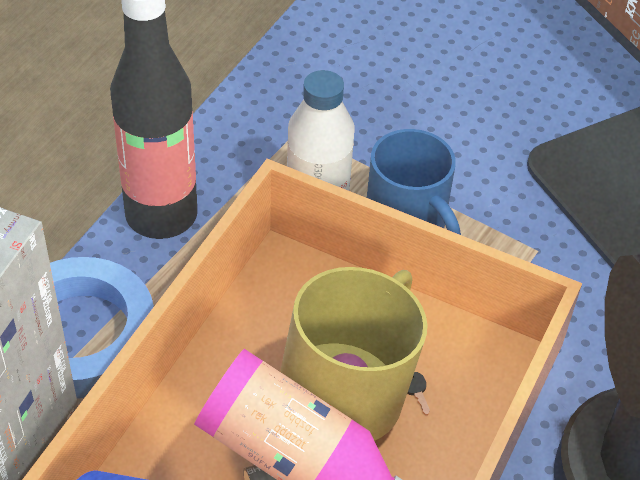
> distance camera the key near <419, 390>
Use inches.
approx. 35.9 inches
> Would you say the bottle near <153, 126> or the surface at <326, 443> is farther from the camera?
the bottle near <153, 126>
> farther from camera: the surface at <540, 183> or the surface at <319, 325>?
the surface at <540, 183>
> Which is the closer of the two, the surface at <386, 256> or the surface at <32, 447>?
the surface at <32, 447>
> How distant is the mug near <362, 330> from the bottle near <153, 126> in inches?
approx. 8.4 inches
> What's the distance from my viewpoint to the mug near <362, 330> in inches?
approx. 35.3 inches
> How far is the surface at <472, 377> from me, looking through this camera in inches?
approx. 36.4 inches
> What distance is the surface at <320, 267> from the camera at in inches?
approx. 38.9 inches
